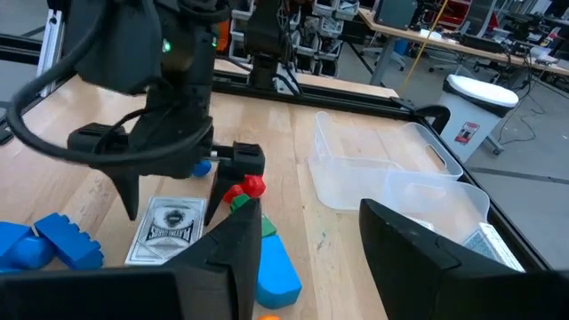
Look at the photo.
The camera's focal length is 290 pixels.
Operator: Tell which is farther away: the point at 124,161 or the point at 555,120.
A. the point at 555,120
B. the point at 124,161
Robot: A
Operator: Tell which is farther away: the point at 164,76 or the point at 140,57.
A. the point at 140,57
B. the point at 164,76
Robot: B
Operator: Tell which is farther away: the point at 517,201 or the point at 363,186.
A. the point at 363,186
B. the point at 517,201
Robot: B
